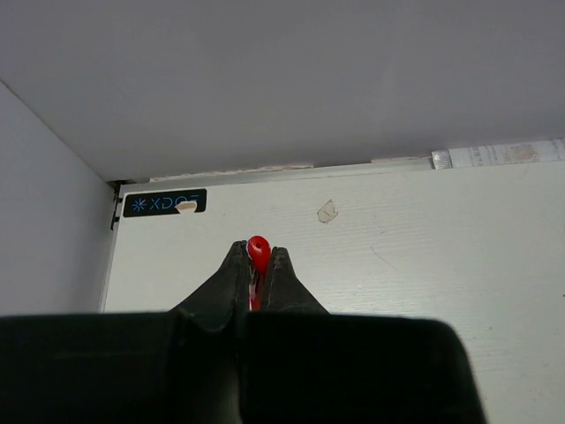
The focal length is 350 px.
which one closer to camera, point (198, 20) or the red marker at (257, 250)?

Going with the red marker at (257, 250).

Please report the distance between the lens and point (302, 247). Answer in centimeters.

The depth is 41.2cm.

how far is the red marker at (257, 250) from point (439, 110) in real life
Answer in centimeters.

36.0cm or so.

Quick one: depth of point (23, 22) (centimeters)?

28.1cm, roughly.

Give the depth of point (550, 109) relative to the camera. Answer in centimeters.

Roughly 40.5cm from the viewpoint.

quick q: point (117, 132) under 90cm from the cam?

yep

